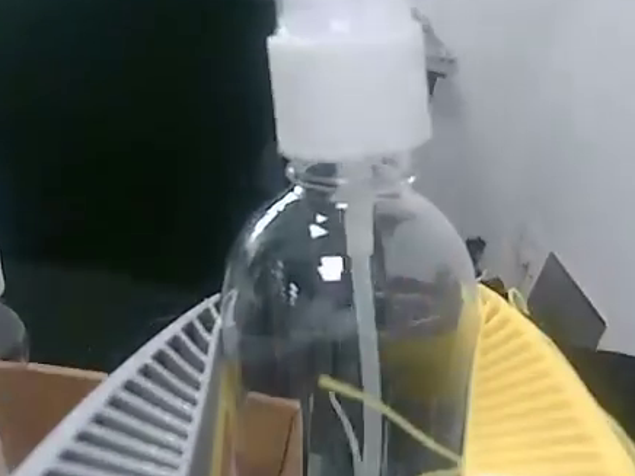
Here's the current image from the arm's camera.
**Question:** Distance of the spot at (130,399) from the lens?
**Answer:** About 3.9 inches.

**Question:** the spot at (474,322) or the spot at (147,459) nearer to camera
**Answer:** The spot at (147,459).

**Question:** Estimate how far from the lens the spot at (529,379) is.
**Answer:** About 4.0 inches.

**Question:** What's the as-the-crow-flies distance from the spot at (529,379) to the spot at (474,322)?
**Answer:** About 0.6 inches.

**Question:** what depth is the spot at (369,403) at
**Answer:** About 4.2 inches.

